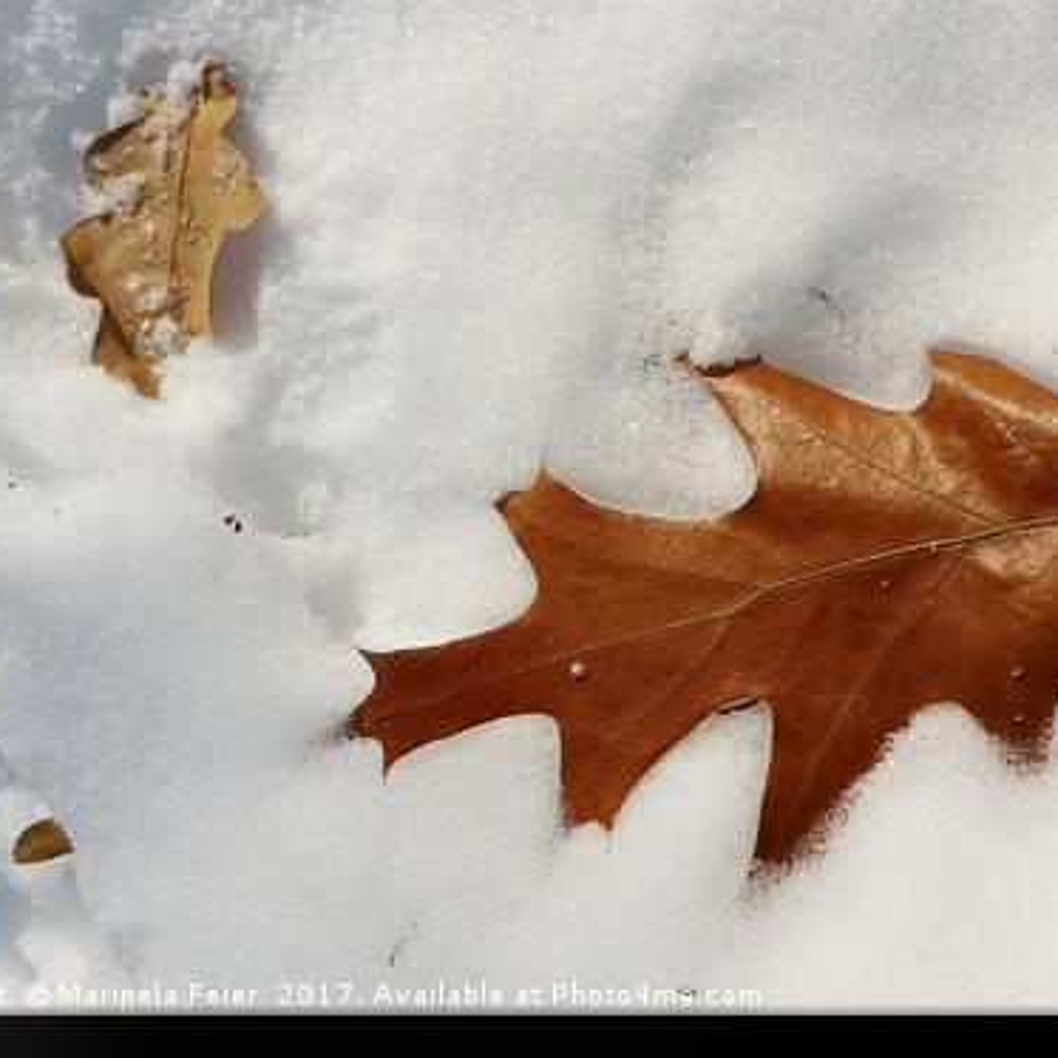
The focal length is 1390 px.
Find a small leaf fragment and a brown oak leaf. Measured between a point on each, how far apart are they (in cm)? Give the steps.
Small leaf fragment: at (160, 225), depth ~ 23.7 cm
Brown oak leaf: at (801, 591), depth ~ 22.9 cm
Difference across the image ~ 12.5 cm
Depth difference = 23.7 - 22.9 = 0.8 cm
Straight-line distance = sqrt(difference across the image**2 + depth difference**2) = sqrt(12.5**2 + 0.8**2) = 12.5 cm
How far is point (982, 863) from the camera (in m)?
0.24
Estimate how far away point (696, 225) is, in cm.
23.7
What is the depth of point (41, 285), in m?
0.24
